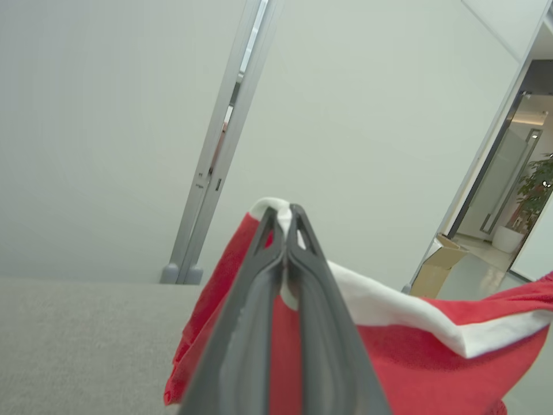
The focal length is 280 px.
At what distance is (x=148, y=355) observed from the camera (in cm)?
32.0

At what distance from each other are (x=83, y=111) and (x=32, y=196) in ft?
0.694

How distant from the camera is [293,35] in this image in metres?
0.652

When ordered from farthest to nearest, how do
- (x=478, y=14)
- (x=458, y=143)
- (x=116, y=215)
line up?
(x=458, y=143) → (x=478, y=14) → (x=116, y=215)

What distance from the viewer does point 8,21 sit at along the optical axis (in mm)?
447

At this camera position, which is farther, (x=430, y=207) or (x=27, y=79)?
(x=430, y=207)

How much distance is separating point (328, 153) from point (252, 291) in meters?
0.791

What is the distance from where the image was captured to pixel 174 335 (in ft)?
1.183

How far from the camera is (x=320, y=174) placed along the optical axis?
0.847 metres

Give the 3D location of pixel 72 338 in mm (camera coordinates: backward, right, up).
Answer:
(-303, -224, -144)

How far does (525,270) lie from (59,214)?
4152mm

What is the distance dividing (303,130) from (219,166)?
0.250 metres

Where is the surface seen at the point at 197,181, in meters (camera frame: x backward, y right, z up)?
(-0.709, -0.200, 0.067)

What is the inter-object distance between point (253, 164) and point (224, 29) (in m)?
0.317

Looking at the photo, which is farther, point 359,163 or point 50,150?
point 359,163

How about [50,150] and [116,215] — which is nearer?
[50,150]

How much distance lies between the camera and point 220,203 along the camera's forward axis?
759 mm

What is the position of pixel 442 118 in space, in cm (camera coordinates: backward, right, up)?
(-94.1, 56.9, 30.5)

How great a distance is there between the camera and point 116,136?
59.2cm

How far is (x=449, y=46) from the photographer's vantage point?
83.4 cm

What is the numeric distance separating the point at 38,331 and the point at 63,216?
1.324 ft

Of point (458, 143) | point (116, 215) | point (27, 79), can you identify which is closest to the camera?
point (27, 79)

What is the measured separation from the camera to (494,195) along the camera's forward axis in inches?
143.88
